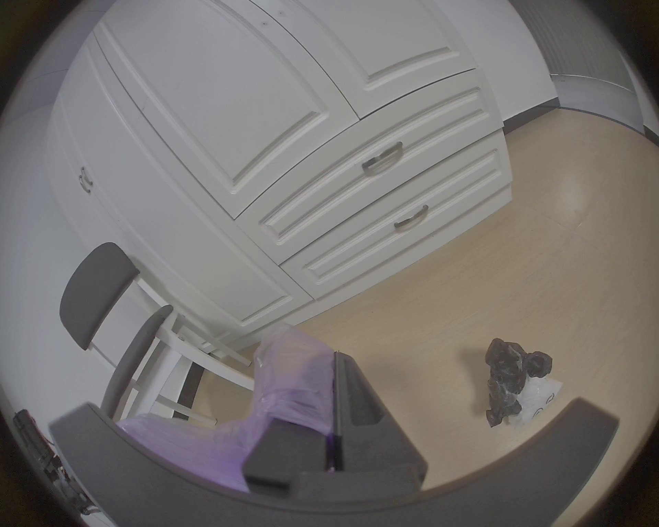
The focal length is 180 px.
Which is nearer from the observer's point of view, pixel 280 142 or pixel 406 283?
pixel 280 142

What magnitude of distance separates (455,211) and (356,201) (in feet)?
0.99

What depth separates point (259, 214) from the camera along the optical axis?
43.2cm

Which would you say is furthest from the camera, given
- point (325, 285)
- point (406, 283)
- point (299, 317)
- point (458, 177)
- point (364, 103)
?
point (299, 317)

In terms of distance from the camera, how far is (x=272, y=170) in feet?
1.23

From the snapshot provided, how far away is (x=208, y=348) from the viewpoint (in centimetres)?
79.8

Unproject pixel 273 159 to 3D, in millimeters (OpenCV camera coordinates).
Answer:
(-126, -241, 362)

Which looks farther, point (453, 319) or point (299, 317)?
point (299, 317)

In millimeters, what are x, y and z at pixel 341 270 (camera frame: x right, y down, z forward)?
(40, 21, 548)

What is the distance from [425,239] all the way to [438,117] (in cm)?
34.3

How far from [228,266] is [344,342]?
43.4 centimetres

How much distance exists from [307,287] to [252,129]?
472 millimetres

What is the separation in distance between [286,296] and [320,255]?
0.668 feet

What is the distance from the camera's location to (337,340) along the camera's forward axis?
0.53 meters

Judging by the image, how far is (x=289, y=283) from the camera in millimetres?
569

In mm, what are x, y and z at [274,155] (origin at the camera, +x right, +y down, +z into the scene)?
(-124, -248, 358)

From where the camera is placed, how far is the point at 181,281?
54.6cm

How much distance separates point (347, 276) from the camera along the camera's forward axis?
56.2 centimetres

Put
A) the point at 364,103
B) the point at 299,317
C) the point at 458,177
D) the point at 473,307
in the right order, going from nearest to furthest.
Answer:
the point at 364,103 < the point at 473,307 < the point at 458,177 < the point at 299,317

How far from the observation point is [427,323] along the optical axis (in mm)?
396

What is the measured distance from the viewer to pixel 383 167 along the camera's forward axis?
378mm

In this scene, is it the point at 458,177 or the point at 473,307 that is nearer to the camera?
the point at 473,307

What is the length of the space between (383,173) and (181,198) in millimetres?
539
